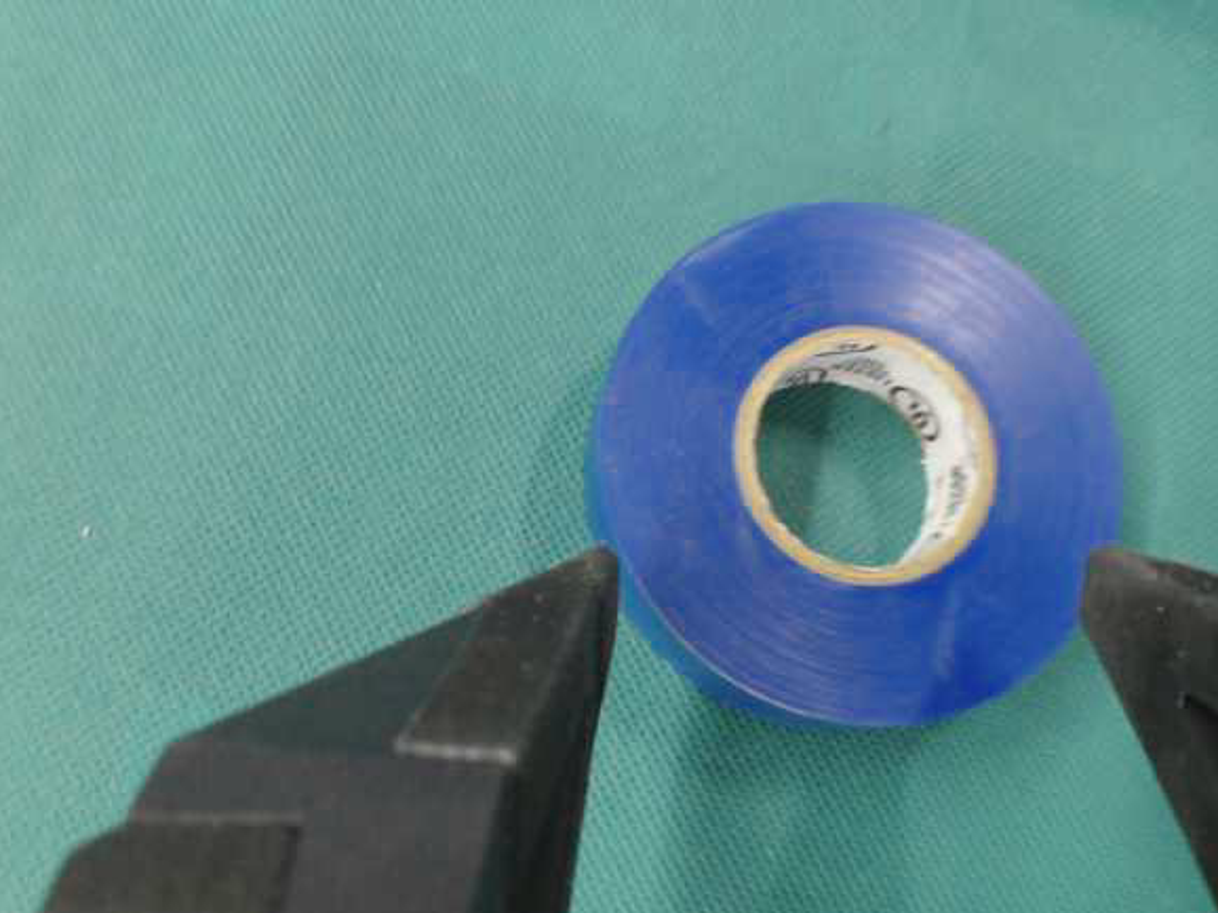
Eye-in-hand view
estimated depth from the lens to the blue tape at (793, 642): 7 inches
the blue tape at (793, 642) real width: 3 inches
